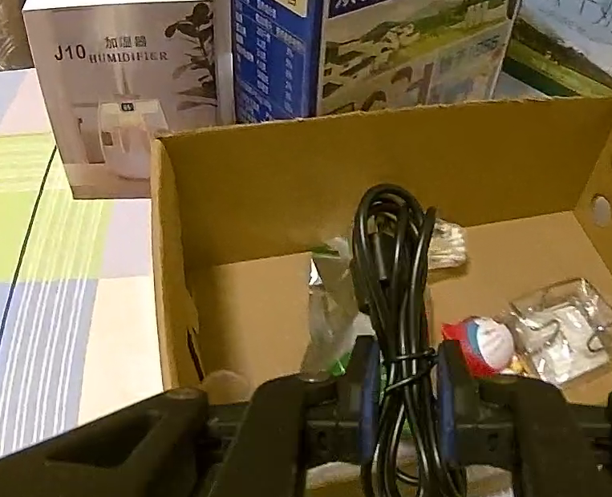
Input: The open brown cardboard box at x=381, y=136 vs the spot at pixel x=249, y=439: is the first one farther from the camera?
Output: Yes
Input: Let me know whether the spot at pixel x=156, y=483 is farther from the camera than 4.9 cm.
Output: Yes
